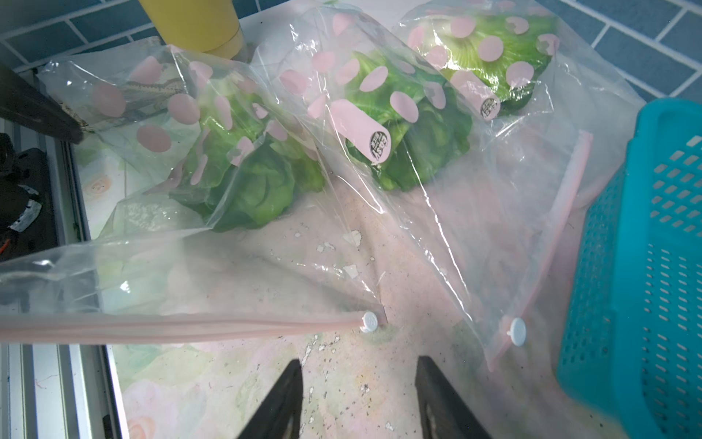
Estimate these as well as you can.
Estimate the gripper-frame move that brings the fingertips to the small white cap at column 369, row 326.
Right by 1.2 cm, then down by 9.3 cm, then forward by 10.6 cm.

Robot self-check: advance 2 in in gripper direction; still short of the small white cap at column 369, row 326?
Yes.

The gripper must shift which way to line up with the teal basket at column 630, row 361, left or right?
Right.

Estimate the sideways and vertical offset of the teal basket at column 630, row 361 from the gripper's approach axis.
Right by 14.5 cm, then down by 2.9 cm.

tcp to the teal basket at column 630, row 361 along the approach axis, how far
Around 2.5 cm.

